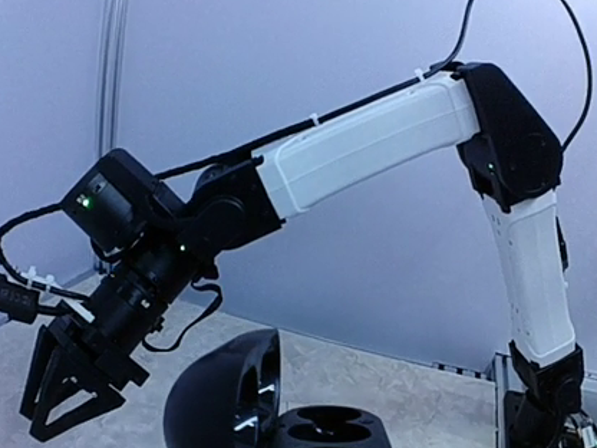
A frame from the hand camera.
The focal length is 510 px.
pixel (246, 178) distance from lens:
37 cm
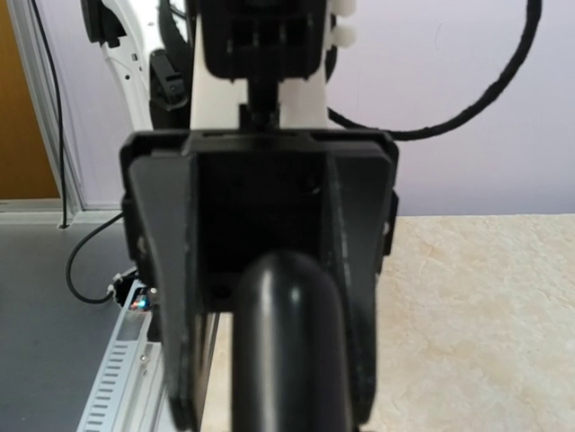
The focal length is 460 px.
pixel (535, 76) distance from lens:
66 cm
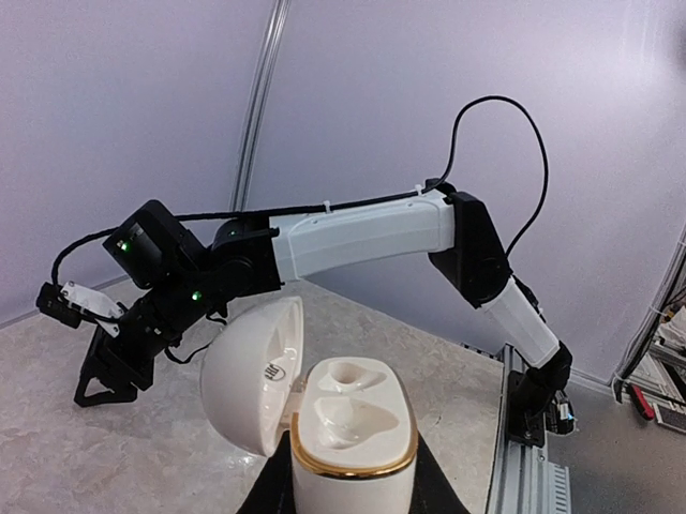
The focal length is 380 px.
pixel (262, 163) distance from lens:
92 cm
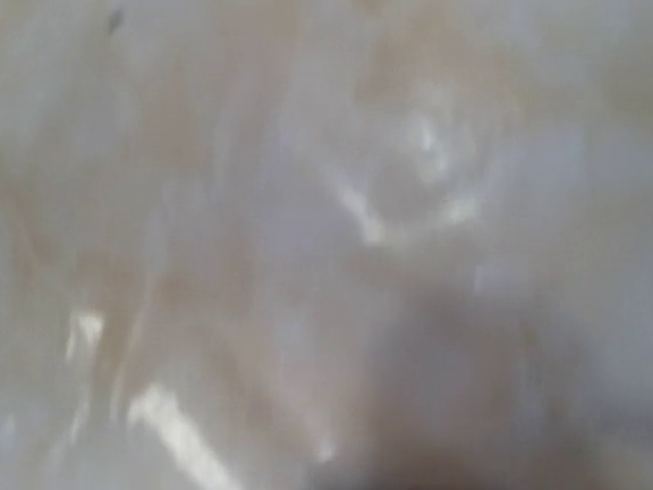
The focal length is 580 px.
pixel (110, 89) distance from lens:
11 cm
